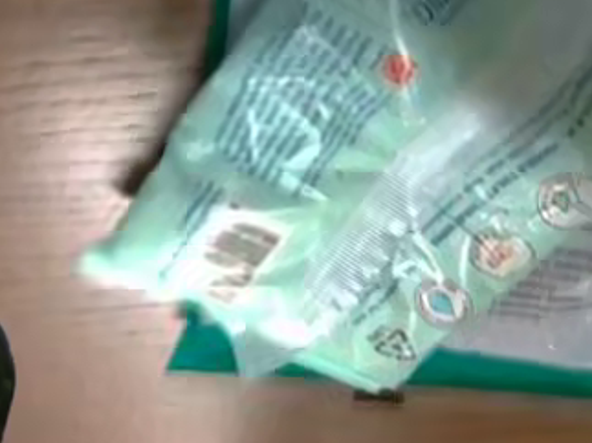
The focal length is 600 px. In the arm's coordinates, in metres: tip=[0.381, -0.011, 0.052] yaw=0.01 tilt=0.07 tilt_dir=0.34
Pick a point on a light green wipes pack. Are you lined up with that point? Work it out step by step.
Light green wipes pack: at (457, 85)
Going straight down, the gripper lands at: (288, 245)
Error right in the picture: about 0.029 m
Error up in the picture: about 0.039 m
Picture right, in the arm's axes = (cos(yaw), sin(yaw)) = (cos(0.01), sin(0.01)) = (1.000, 0.010)
Picture up, in the arm's axes = (-sin(yaw), cos(yaw)) = (-0.010, 1.000)
Move = error right * picture right + error up * picture up = 0.029 * (1.000, 0.010) + 0.039 * (-0.010, 1.000) = (0.029, 0.039) m
Target = tip + move = (0.381, -0.011) + (0.029, 0.039) = (0.410, 0.028) m
Length of the move = sqrt(0.029^2 + 0.039^2) = 0.049 m
Lined up (within 0.02 m)? 0.049 >= 0.02, so no
